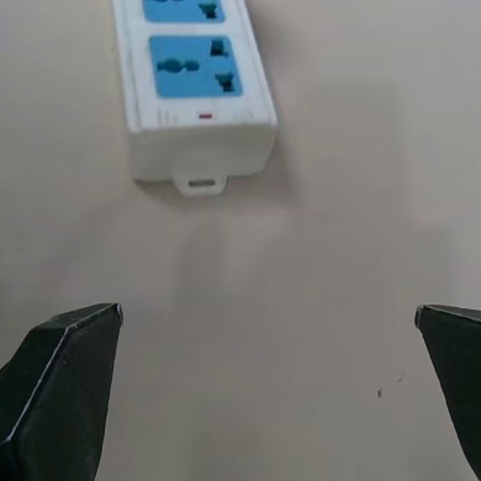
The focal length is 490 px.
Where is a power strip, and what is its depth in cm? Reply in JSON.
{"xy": [201, 115], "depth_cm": 18.7}
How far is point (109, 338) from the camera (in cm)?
9.6
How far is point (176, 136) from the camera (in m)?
0.186
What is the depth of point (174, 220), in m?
0.208
